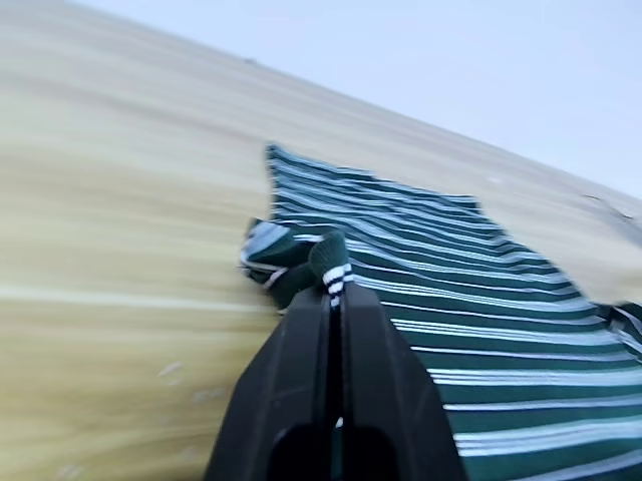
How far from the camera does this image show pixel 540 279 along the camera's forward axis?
0.887 ft

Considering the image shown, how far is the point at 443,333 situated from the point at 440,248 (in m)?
0.097

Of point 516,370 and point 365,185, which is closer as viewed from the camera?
point 516,370

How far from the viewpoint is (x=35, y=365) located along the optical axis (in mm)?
115

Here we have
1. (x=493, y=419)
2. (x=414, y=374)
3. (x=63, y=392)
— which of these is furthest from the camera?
(x=493, y=419)

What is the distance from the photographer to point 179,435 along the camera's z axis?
0.116m

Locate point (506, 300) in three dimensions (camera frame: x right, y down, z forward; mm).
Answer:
(132, 29, 223)

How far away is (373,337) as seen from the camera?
68 millimetres

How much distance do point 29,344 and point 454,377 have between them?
18.8 cm

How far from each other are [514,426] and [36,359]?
0.689ft

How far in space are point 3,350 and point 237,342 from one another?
87 mm

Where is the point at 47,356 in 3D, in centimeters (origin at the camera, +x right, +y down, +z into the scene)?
(-11.0, 3.8, 11.9)

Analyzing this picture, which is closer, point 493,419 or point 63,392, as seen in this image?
point 63,392

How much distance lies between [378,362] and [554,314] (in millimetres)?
235

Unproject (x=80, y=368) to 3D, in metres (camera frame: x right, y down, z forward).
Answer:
(-0.097, 0.043, 0.120)

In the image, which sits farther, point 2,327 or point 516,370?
point 516,370

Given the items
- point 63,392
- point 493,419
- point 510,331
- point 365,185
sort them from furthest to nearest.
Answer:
point 365,185, point 510,331, point 493,419, point 63,392

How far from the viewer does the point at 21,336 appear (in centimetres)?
12.0

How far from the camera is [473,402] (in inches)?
5.86

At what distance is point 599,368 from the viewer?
0.202m

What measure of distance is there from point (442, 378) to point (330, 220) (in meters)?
0.126

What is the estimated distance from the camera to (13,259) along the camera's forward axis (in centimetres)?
14.1

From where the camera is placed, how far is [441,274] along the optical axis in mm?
220
